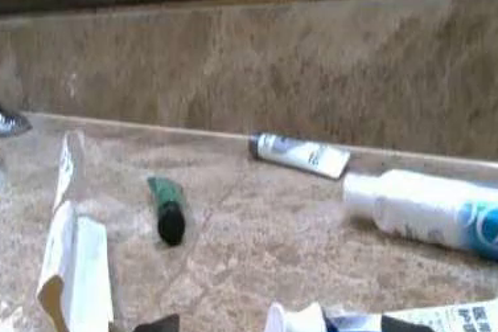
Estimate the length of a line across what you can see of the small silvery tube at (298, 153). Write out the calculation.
Actual size ≈ 10.8 cm
Edges: (250, 141), (345, 166)
Size in the image = sqrt((345 - 250)^2 + (166 - 141)^2) = 98 px
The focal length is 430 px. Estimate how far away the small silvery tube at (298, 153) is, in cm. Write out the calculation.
Depth = focal length * actual size / size in the image = 430 * 10.8 / 98 = 47.4 cm
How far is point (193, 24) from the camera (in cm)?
53.7
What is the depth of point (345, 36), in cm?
45.4
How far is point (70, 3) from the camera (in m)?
0.621
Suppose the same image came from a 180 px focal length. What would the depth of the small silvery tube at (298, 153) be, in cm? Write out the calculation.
Depth = focal length * actual size / size in the image = 180 * 10.8 / 98 = 19.8 cm
